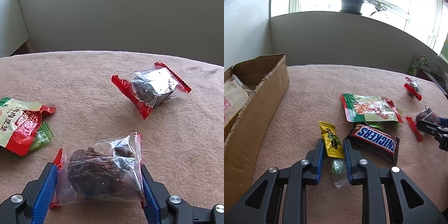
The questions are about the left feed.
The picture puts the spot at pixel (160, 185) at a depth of 9 cm.
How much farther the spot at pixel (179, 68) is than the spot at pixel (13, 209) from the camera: 16 cm.
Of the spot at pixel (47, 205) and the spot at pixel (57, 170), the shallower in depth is the spot at pixel (47, 205).
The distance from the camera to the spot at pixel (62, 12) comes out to 59 cm.
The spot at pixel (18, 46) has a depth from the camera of 63 cm.
